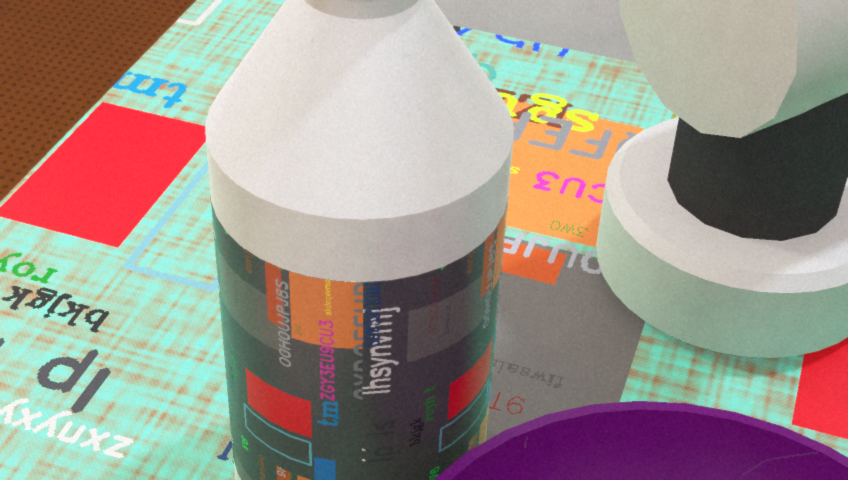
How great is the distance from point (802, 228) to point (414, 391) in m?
0.159

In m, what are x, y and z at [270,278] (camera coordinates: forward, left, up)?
(0.293, 0.034, -0.008)

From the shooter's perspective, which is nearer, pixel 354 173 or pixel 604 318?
pixel 354 173

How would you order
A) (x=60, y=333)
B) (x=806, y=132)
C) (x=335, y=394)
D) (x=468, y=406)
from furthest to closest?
(x=60, y=333) → (x=806, y=132) → (x=468, y=406) → (x=335, y=394)

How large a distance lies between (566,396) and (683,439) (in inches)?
2.49

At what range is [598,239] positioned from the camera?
44.9 cm

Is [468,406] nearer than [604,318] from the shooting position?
Yes

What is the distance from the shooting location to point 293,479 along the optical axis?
333mm

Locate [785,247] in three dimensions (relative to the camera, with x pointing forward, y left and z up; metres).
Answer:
(0.408, -0.110, -0.002)

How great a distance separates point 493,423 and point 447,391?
0.262ft

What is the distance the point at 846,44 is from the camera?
350mm

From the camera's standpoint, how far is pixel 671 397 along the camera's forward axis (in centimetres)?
40.6

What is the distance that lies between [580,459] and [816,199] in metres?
0.119

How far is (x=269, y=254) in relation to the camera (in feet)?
0.947

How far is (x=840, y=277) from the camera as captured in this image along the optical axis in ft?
1.318

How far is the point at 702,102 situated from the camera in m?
0.379

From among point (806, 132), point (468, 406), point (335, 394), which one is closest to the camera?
point (335, 394)

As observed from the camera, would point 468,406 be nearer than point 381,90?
No

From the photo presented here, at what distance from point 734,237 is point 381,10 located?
181mm

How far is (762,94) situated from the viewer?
35.7 cm

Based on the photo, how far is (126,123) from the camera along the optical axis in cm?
50.7

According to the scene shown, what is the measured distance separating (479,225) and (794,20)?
0.107 m

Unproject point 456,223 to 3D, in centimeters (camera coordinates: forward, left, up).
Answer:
(28.6, -0.7, 0.4)
